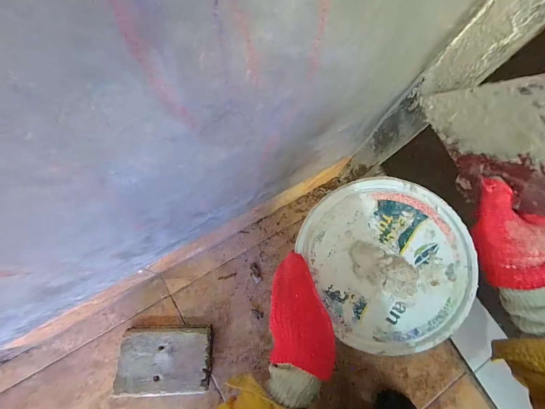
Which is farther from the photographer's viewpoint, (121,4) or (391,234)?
(391,234)

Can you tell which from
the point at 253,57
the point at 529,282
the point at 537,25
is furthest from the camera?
the point at 529,282

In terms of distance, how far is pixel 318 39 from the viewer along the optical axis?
0.524 feet

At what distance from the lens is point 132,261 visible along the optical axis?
323 millimetres

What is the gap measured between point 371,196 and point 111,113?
0.247 metres

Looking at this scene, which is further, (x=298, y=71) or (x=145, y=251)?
(x=145, y=251)

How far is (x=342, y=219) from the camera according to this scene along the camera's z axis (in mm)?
292

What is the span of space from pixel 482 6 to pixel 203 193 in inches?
11.64

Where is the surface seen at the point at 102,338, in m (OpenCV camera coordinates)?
(-0.282, 0.222, 0.446)

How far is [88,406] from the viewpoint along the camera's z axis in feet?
1.366

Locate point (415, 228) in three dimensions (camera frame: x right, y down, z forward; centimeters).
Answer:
(14.5, 2.5, 28.2)

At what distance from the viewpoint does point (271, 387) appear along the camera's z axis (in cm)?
25.8

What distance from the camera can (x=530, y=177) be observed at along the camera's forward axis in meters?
0.246

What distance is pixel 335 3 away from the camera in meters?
0.142

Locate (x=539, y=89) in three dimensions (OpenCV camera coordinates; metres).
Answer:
(0.197, -0.085, 0.209)

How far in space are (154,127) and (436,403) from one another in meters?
0.640

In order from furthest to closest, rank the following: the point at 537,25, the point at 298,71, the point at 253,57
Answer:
the point at 537,25
the point at 298,71
the point at 253,57

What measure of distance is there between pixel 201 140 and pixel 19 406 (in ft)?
1.722

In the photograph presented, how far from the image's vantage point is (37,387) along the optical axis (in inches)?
16.15

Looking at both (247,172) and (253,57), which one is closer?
(253,57)

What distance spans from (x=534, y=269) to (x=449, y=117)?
0.174 m

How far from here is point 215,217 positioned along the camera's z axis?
0.365 meters

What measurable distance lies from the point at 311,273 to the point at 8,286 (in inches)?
10.14
